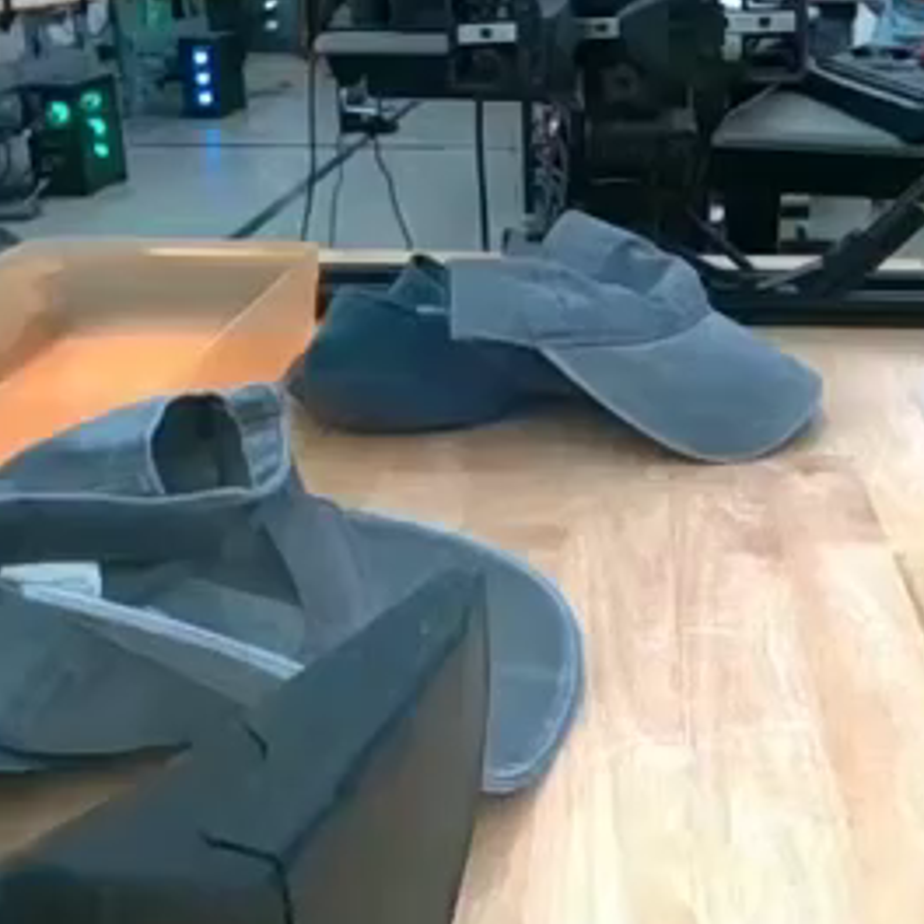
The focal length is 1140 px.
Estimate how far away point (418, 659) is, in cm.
8.5
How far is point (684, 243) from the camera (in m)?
0.787
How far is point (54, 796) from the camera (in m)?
0.345
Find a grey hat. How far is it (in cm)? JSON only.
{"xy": [596, 302], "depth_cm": 56.8}
